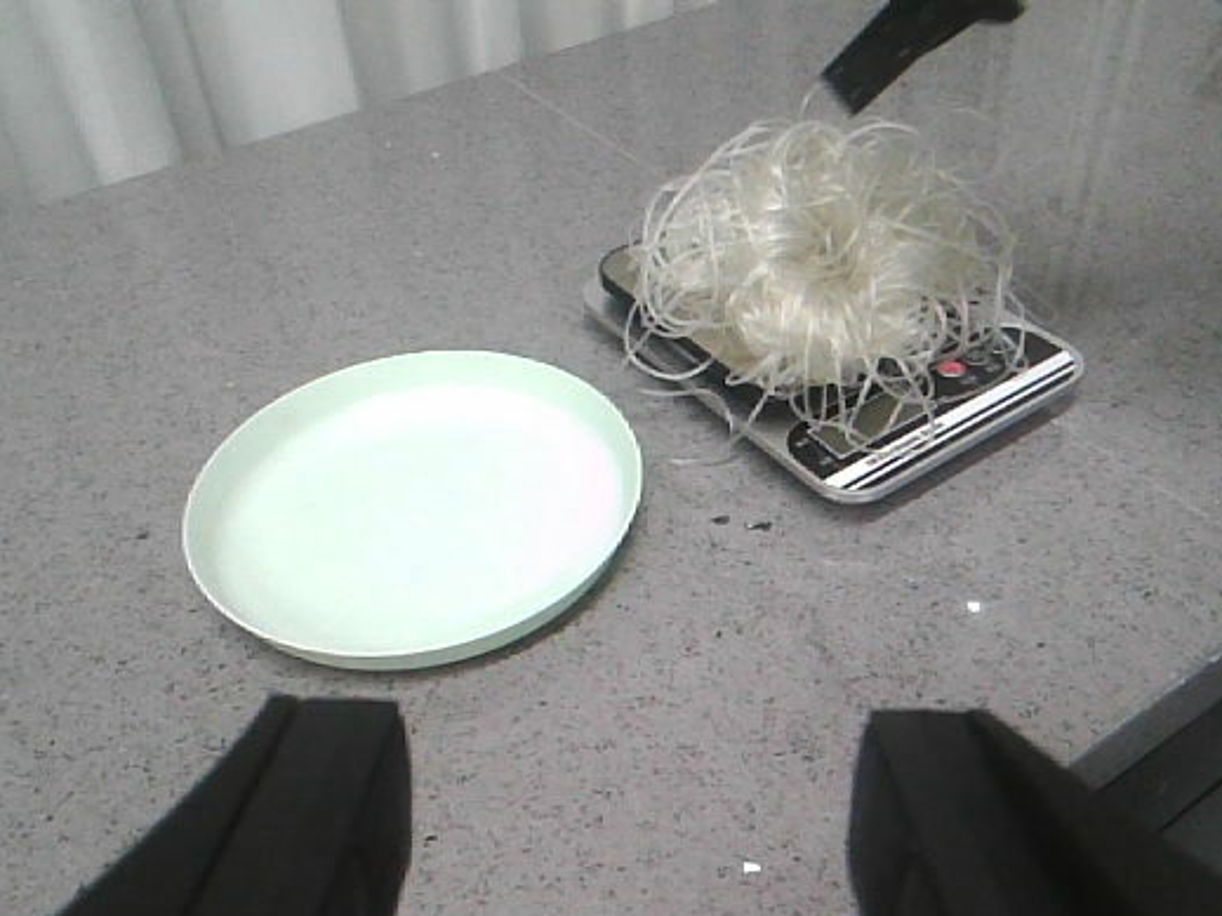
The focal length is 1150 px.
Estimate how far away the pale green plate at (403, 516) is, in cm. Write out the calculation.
Physical size ≈ 18.0 cm
Edge pixels: (184, 549), (642, 473)
Size in the image = √((642 - 184)² + (549 - 473)²) = 464 px
Depth = focal length × physical size / size in the image = 1150 × 18.0 / 464 = 44.6 cm
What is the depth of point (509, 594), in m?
0.44
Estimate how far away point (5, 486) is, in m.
0.51
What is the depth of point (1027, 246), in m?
0.62
